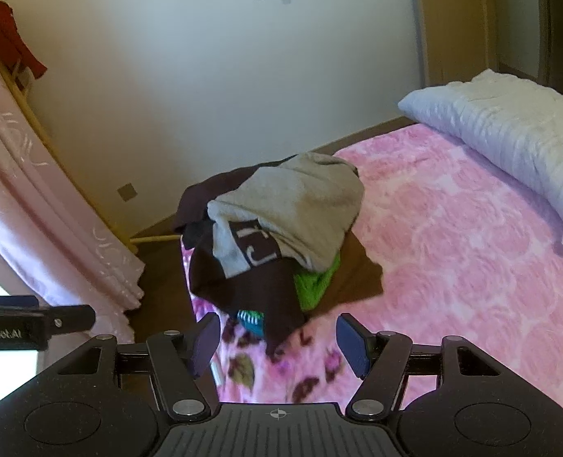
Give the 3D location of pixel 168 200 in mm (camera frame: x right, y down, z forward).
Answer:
(-650, -164, 1650)

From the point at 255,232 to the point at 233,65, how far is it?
1247 millimetres

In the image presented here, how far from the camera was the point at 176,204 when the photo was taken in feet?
5.516

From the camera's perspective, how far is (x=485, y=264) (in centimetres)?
53.1

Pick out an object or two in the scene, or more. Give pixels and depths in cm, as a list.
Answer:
- pillow (516,135): 58.3 cm
- bed (463,258): 55.0 cm

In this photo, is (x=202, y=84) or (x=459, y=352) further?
(x=202, y=84)

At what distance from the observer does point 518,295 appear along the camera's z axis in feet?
1.537

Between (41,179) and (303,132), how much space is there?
138.6cm

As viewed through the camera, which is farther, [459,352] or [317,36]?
[317,36]

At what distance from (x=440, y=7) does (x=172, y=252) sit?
2.299m

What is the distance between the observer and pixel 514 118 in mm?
620

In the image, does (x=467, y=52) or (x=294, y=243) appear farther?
(x=467, y=52)

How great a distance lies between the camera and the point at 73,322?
0.143 metres

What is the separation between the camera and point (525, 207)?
597 millimetres

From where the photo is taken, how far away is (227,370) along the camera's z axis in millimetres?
479

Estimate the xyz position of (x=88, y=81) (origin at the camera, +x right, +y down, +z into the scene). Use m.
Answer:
(-0.901, -0.709, 1.077)

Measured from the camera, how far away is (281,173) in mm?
539

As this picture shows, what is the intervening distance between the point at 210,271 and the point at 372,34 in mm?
1724
